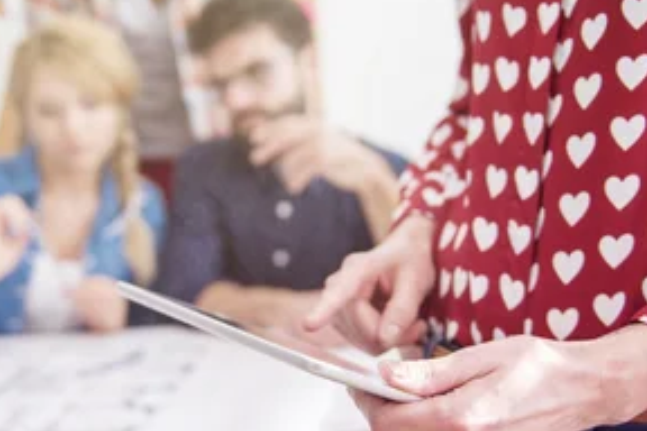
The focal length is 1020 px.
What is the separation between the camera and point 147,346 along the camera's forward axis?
1413 mm

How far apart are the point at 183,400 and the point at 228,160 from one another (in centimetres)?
38

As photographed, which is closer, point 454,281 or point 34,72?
point 454,281

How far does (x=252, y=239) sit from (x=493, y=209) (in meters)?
0.82

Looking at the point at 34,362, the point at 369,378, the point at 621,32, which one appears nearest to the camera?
the point at 369,378

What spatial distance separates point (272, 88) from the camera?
1.44 meters

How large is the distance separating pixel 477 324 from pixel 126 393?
27.6 inches

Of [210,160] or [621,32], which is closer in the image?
[621,32]

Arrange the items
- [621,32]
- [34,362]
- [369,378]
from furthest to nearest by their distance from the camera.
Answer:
[34,362] > [621,32] > [369,378]

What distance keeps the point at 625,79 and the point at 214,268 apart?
943 mm

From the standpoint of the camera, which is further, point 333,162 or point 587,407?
point 333,162

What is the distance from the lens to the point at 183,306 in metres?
0.53

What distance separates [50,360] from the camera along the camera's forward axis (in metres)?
1.36

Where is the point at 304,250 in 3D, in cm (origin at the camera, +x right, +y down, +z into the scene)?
(-3, 5, 143)

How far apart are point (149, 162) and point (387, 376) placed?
1025 millimetres

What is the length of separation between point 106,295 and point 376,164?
0.43m

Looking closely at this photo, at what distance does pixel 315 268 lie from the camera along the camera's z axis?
143 cm

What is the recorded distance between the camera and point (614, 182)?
566mm

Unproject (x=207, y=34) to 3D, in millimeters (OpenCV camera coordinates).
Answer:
(-162, -252, 1434)

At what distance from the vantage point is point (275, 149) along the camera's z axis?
1.44 meters

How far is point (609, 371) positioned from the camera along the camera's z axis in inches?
19.3

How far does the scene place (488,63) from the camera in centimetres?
66

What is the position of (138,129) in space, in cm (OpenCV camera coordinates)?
(-26, -12, 144)
